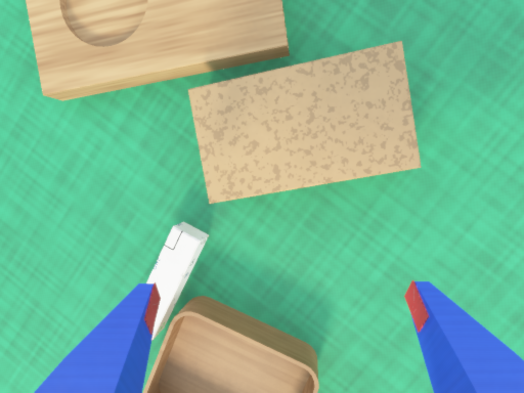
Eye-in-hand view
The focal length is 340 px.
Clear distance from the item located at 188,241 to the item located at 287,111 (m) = 0.024
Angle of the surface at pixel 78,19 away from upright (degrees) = 90
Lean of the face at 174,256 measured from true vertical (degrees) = 90
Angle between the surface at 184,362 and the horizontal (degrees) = 0
